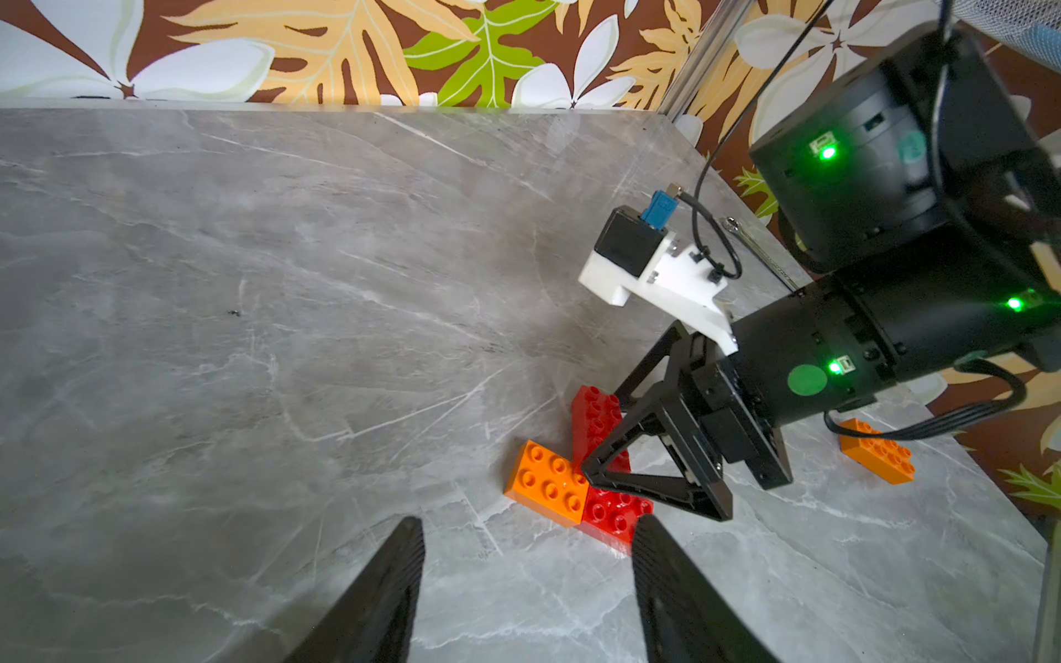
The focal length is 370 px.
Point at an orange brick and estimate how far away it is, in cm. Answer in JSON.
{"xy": [547, 487], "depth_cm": 23.1}
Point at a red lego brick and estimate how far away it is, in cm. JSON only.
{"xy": [613, 512], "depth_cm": 24.1}
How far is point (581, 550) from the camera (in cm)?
24.1
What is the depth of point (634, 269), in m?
0.20
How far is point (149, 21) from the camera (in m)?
0.29
